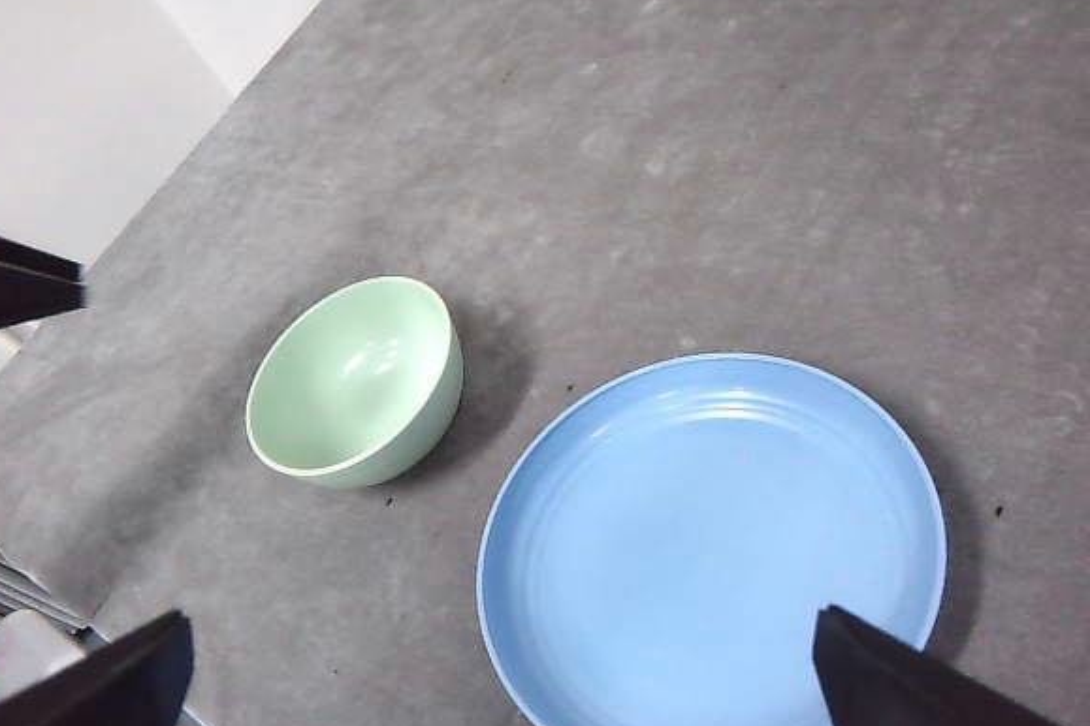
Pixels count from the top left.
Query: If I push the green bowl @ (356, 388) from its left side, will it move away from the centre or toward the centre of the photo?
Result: Toward the centre
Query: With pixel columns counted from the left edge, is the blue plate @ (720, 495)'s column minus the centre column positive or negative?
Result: Positive
